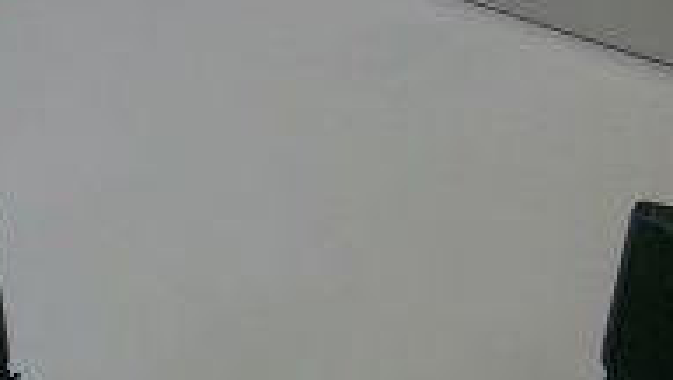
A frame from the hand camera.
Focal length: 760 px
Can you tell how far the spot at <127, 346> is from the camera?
It's 8.7 inches away.
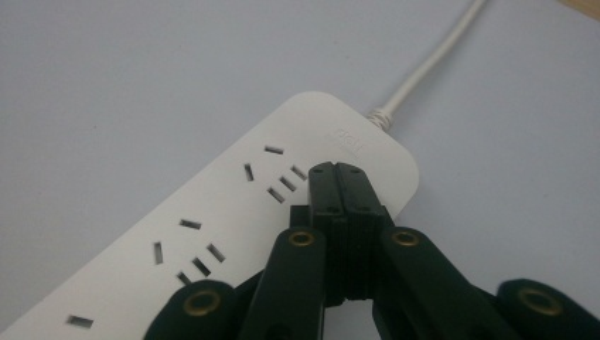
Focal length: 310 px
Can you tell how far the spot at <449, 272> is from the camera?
It's 2.4 inches away.
